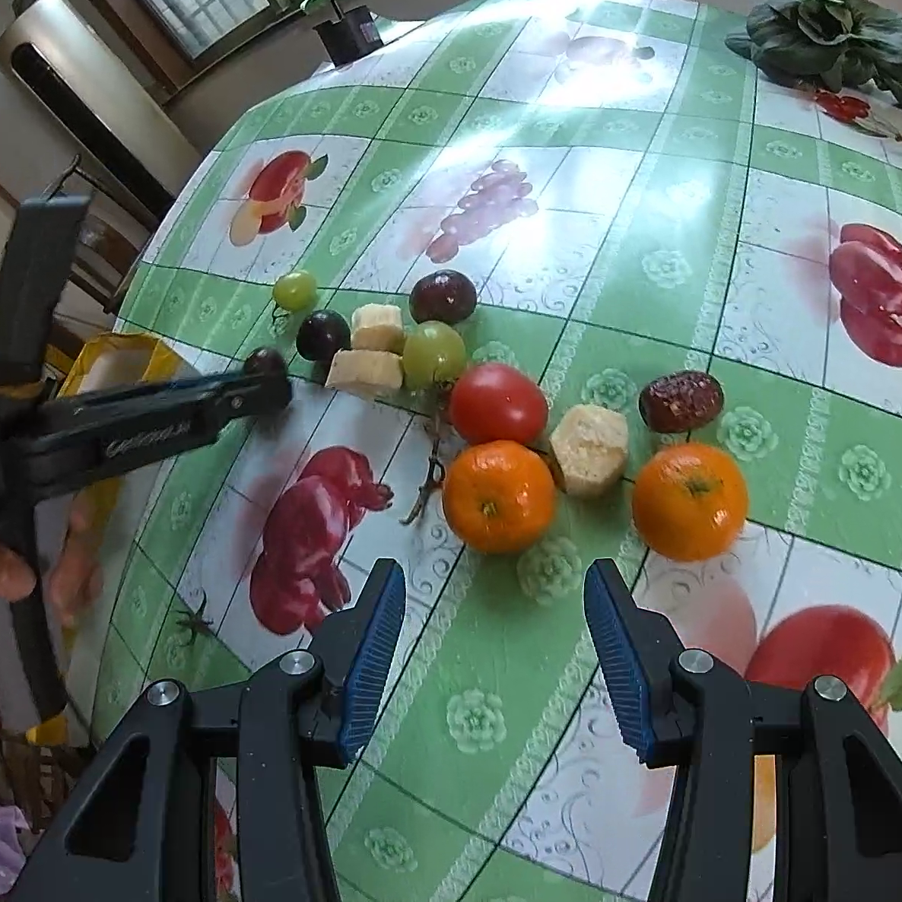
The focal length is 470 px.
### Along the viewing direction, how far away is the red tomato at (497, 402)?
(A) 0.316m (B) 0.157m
B

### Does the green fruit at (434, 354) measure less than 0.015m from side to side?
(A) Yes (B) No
B

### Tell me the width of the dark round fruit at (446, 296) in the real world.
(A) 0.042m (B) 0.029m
B

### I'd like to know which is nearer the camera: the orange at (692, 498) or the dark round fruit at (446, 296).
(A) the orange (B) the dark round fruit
A

